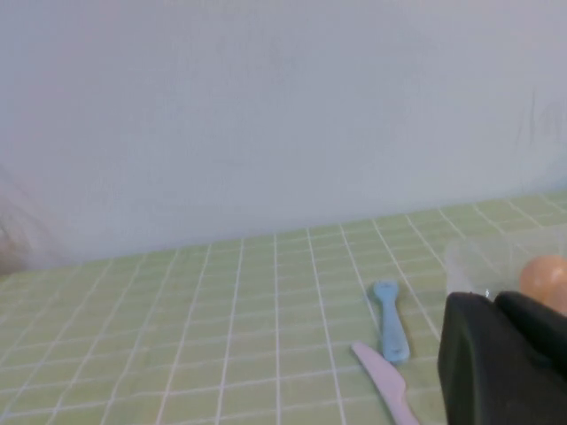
how much further back is the point at (525, 64) compared to the point at (226, 354)
Answer in a sentence.

In this image, the point at (525, 64) is behind the point at (226, 354) by roughly 0.172 m.

Can you tell how far the point at (384, 119) is from the camera? Answer in a sentence.

From the look of it, the point at (384, 119) is 0.694 m from the camera.

How far apart are the point at (226, 354) and the point at (76, 297) in real space, point to point? Answer in a sentence.

The Euclidean distance from the point at (226, 354) to the point at (76, 297) measures 0.277 m.

What's the depth to the point at (76, 297)? Answer in a sentence.

From where the picture was taken, the point at (76, 297) is about 0.679 m away.

is the point at (330, 340) nearer to camera compared to the point at (472, 131)

yep

Please report the distance between the lens and the point at (95, 116). Answer in a sentence.

The camera is separated from the point at (95, 116) by 0.687 m.

